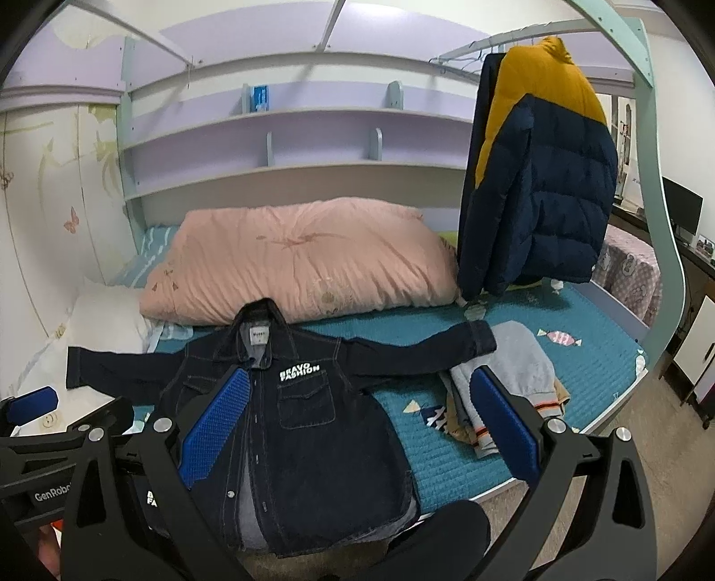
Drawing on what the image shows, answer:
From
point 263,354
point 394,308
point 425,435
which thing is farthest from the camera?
point 394,308

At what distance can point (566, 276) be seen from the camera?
2.359 feet

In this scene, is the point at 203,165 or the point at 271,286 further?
the point at 203,165

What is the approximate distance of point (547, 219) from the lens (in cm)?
63.1

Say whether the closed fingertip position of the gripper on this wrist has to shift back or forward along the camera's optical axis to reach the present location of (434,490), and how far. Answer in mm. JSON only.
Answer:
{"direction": "forward", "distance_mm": 253}

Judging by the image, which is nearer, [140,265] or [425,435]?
[425,435]

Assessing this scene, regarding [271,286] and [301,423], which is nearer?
[301,423]

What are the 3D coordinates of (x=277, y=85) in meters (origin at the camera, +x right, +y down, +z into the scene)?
(-0.347, -0.917, 0.922)

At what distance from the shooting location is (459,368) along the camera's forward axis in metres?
0.523

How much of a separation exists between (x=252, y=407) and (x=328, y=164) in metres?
0.944

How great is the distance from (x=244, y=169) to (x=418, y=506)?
1.319 m

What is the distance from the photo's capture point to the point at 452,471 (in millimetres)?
409

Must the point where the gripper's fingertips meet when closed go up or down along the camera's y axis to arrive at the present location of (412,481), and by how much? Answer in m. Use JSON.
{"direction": "down", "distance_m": 0.285}

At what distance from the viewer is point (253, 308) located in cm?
70.6

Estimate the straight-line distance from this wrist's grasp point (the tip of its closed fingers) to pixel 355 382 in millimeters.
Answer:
485

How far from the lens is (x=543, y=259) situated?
693 mm

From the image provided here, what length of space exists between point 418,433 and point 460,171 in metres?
1.241

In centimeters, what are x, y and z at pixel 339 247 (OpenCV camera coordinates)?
(-4.8, -13.0, 76.5)

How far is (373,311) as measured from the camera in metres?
0.843

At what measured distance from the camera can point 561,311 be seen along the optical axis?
2.668ft

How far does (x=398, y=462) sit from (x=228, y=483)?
12.30 inches

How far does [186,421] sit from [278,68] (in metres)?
1.338

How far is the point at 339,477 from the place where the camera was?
406mm

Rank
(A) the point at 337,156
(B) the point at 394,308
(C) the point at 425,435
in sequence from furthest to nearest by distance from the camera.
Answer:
(A) the point at 337,156 > (B) the point at 394,308 > (C) the point at 425,435

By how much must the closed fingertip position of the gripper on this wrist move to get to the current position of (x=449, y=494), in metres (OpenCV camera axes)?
(0.162, 0.318, 0.243)

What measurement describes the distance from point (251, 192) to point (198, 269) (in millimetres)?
562

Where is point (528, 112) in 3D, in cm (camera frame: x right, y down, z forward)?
(38.4, -40.5, 42.7)
